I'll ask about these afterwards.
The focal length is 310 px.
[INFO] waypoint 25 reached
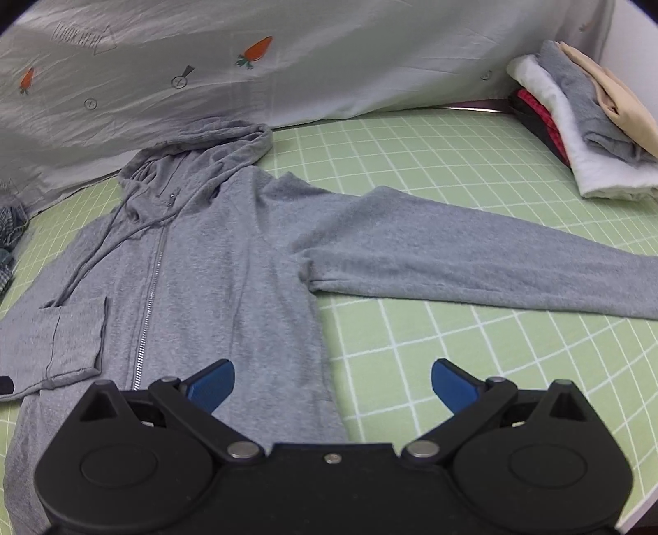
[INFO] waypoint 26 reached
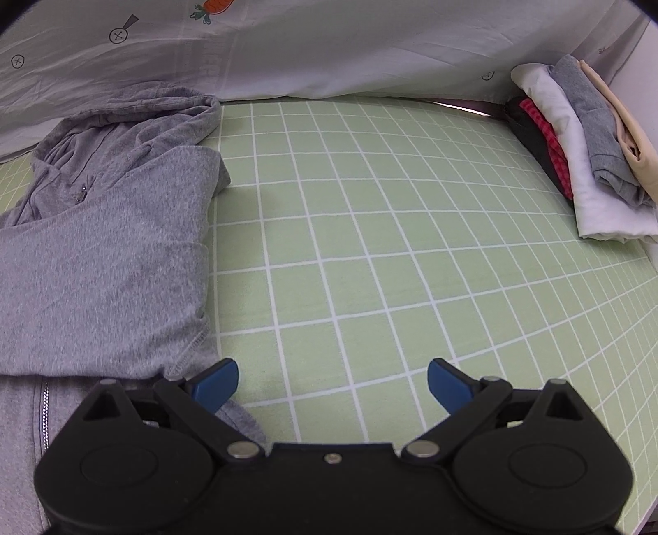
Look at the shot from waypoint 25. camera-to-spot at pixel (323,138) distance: 0.441 meters
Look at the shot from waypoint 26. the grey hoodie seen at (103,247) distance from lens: 0.172 meters
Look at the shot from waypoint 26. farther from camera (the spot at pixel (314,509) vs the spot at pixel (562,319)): the spot at pixel (562,319)
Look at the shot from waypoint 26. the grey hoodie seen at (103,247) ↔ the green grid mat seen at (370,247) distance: 0.205 meters
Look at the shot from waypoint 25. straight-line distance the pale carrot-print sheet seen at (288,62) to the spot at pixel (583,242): 0.499 meters
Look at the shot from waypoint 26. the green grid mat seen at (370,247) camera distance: 0.241 meters
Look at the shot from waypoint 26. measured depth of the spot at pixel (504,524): 0.033 meters
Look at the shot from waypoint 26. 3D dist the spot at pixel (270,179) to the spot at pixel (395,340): 0.180 meters
